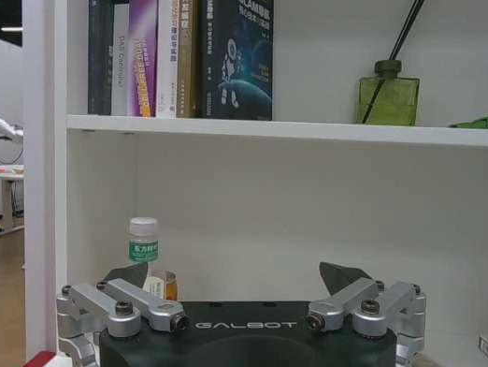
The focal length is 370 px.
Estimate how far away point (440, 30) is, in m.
0.60
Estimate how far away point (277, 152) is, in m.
0.67
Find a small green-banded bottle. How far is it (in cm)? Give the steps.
Location: (394, 107)
Opposite edges: (359, 90), (418, 95)
Apparent size = sqrt((418 - 359)**2 + (95 - 90)**2) = 59 px
True size ~ 8.9 cm
Depth = focal length * true size / apparent size = 370 * 8.9 / 59 = 55.8 cm
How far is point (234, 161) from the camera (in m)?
0.69
